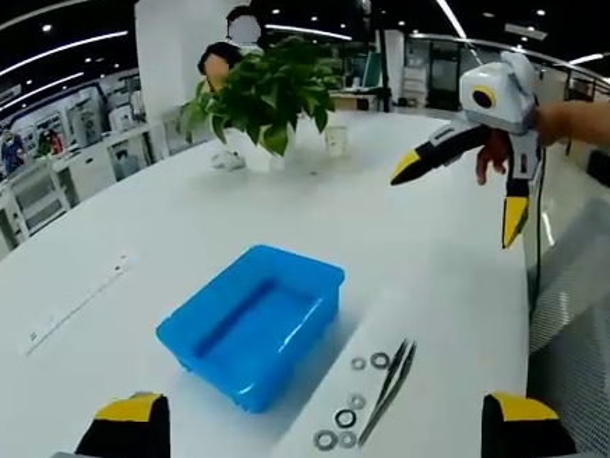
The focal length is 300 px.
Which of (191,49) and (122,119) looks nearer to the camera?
(191,49)

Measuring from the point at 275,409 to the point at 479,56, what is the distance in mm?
6911

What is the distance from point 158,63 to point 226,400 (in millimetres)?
3504

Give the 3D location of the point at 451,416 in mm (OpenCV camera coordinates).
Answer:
(124, 157, 191)

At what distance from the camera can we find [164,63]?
2590 mm

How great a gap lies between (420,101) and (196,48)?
497.2 centimetres

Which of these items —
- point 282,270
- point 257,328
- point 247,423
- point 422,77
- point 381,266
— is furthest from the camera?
point 422,77

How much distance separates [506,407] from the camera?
0.071 meters

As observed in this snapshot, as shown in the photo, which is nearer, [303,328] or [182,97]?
[303,328]

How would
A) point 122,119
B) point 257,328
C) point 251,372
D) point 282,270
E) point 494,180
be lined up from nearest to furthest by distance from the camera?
point 251,372 < point 257,328 < point 282,270 < point 494,180 < point 122,119

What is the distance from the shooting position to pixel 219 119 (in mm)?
674

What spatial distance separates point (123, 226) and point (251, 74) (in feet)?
1.454

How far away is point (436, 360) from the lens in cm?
24.5

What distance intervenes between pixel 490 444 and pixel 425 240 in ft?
1.279

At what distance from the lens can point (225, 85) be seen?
2.016 ft

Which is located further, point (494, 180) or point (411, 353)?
point (494, 180)

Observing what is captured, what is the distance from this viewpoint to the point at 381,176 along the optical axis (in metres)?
0.679

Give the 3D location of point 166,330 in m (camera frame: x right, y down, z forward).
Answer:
(-0.135, 0.093, 0.250)

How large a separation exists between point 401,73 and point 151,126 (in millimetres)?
5250

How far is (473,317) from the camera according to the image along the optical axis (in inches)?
11.25

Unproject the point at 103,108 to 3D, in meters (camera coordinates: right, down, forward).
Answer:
(-2.902, -1.841, 3.287)

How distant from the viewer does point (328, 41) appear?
5025 millimetres

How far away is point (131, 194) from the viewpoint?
762mm
